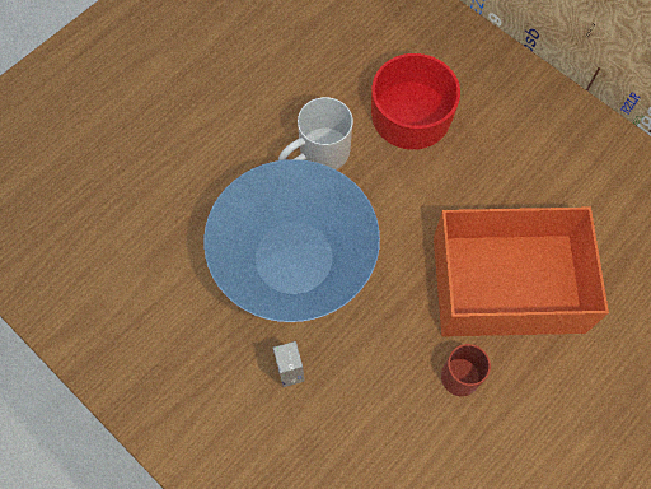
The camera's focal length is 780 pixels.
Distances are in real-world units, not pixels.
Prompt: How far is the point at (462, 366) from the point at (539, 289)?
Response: 6 inches

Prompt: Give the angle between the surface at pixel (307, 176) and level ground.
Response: 52°

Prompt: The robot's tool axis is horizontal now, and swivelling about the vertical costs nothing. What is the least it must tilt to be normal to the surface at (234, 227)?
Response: 40°

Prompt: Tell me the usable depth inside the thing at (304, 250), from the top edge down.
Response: 3 inches

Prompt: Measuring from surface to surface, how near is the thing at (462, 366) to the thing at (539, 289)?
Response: 1 inch

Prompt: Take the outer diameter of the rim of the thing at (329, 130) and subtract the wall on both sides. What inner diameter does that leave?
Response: 3 inches

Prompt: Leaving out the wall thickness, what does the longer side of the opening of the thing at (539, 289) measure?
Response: 7 inches

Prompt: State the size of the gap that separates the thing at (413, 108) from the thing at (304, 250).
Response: 4 inches

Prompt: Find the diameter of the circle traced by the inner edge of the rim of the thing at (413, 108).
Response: 4 inches

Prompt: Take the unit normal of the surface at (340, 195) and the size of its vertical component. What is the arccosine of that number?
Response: 51°

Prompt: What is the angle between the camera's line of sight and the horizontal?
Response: 68°

